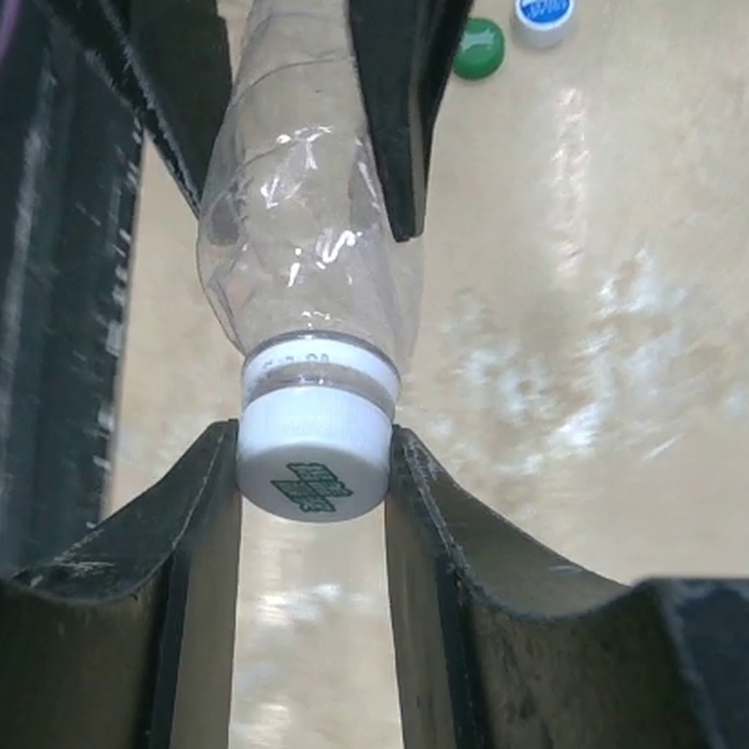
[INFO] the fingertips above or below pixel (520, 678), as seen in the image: above
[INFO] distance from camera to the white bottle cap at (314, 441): 13 centimetres
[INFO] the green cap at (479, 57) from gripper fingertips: 29 centimetres
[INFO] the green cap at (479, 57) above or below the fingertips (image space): above
